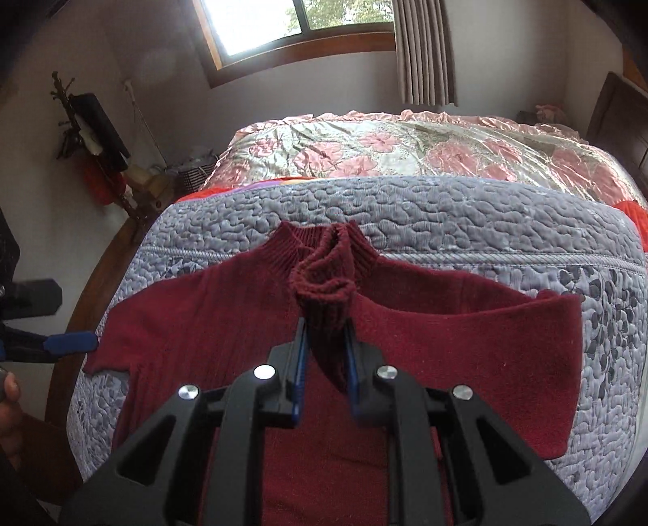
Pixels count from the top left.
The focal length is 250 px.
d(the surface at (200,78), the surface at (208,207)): 1.804 m
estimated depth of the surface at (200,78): 1.355 m
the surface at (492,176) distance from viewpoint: 0.640 m
